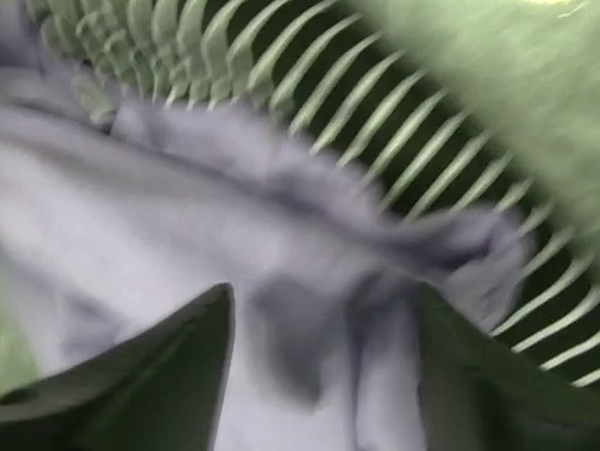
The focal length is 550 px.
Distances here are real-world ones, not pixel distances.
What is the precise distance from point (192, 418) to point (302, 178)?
97 mm

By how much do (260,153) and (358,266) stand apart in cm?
5.6

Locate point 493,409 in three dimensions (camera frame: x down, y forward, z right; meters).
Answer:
(0.024, 0.071, 0.025)

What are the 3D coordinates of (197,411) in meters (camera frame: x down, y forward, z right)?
(0.039, 0.116, -0.021)

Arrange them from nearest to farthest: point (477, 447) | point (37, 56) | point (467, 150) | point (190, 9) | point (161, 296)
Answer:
point (477, 447) < point (467, 150) < point (190, 9) < point (161, 296) < point (37, 56)

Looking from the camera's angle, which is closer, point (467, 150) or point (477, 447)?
point (477, 447)

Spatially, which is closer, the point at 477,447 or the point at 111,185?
the point at 477,447

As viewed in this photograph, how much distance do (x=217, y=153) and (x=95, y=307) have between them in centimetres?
9.3

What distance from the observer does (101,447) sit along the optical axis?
0.072m

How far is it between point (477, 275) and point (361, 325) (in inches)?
1.61

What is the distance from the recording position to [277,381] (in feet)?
0.651

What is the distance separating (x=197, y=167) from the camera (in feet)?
0.724

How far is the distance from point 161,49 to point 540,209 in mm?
149

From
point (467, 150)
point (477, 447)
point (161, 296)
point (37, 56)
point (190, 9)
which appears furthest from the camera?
point (37, 56)

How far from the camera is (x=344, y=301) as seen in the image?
0.179 m

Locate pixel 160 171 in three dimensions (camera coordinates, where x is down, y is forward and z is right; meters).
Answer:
(-0.021, 0.223, -0.055)

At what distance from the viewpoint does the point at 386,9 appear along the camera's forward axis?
19.2cm

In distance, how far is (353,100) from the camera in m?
0.180

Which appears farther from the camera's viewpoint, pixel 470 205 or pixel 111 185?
pixel 111 185

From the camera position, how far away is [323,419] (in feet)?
0.647

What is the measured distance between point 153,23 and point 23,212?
110mm

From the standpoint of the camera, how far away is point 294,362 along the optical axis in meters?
0.193

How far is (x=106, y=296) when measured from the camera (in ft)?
0.774
